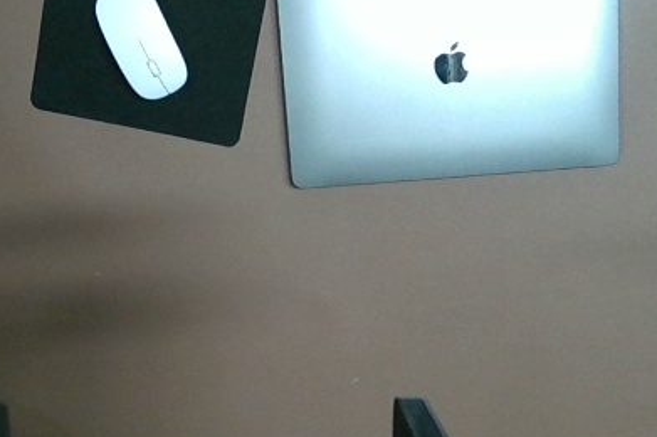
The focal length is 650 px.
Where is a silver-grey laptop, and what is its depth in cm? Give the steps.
Location: (439, 61)
Opposite edges: (282, 72), (617, 46)
Size in pixels = sqrt((617 - 282)^2 + (72 - 46)^2) = 336 px
True size ≈ 30.0 cm
Depth = focal length * true size / size in pixels = 650 * 30.0 / 336 = 58.0 cm
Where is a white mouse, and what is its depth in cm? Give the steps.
Location: (133, 26)
Opposite edges: (113, 52), (168, 27)
Size in pixels = sqrt((168 - 113)^2 + (52 - 27)^2) = 60 px
True size ≈ 5.5 cm
Depth = focal length * true size / size in pixels = 650 * 5.5 / 60 = 59.6 cm
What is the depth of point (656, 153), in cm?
59.5
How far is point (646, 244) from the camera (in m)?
0.607
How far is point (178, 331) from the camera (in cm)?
65.2
